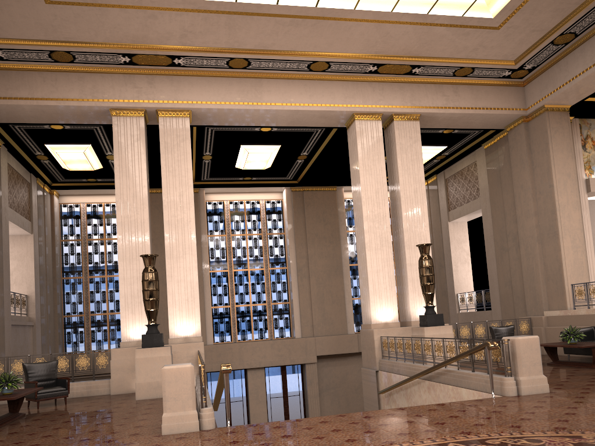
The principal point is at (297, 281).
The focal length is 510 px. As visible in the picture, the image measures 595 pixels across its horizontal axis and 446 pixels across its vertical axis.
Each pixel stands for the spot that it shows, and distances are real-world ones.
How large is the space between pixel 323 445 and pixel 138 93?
9.59m

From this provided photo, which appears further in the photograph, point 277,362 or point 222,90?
point 277,362

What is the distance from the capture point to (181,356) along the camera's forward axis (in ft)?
36.5

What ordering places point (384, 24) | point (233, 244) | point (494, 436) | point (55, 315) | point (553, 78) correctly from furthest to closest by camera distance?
point (233, 244), point (55, 315), point (553, 78), point (384, 24), point (494, 436)

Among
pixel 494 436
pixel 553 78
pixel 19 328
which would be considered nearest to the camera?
pixel 494 436

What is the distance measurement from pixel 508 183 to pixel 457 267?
4205mm

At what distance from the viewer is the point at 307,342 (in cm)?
1851

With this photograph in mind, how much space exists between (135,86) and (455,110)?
26.0ft

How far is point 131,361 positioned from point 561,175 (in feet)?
37.3

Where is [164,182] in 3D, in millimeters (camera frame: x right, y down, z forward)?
(-3047, -2265, 11696)

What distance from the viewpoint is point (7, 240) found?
13.2 metres

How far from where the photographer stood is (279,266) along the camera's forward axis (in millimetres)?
19574

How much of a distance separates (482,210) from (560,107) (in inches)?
151

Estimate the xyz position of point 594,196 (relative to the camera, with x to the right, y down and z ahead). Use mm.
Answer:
(8456, -2424, 14566)

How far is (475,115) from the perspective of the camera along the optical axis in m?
13.5

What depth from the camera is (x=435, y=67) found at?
41.1ft

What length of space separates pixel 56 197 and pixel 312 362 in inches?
421

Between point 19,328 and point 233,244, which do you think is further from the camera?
point 233,244

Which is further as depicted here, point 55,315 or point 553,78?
point 55,315

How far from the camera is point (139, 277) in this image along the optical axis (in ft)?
37.3

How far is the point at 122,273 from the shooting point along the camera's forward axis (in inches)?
445

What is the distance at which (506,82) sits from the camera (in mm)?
13561

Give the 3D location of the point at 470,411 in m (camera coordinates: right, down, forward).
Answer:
(2.12, 1.59, 6.28)
